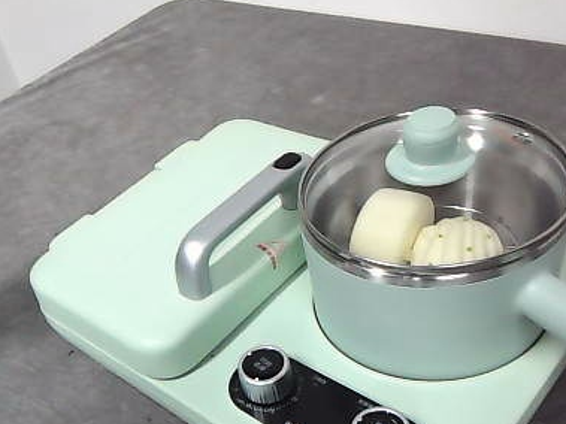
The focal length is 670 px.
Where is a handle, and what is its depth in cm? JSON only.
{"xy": [283, 173], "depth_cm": 47.4}
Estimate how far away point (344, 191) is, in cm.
44.1
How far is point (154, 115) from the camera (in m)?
0.839
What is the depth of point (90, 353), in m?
0.510
